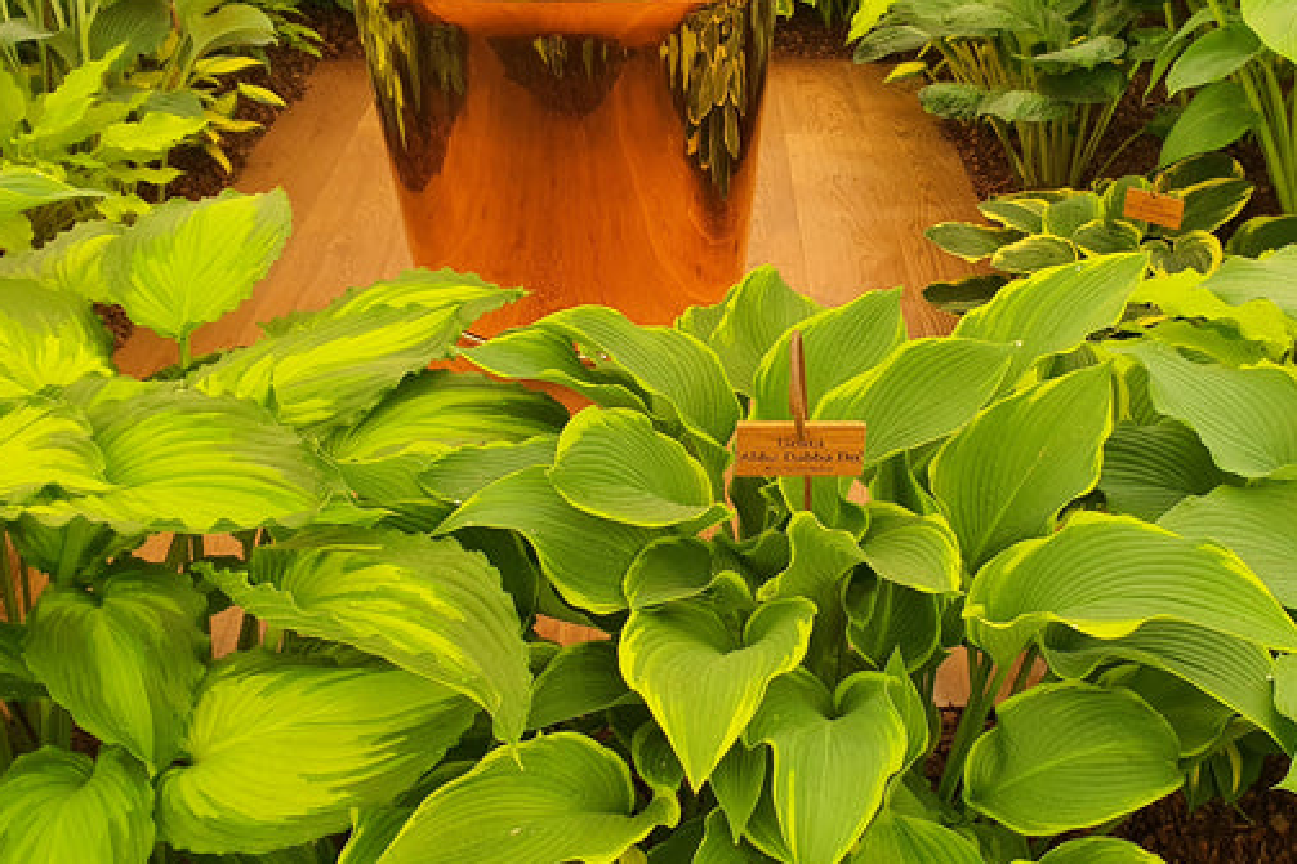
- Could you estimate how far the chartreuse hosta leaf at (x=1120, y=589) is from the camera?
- about 109.6 cm
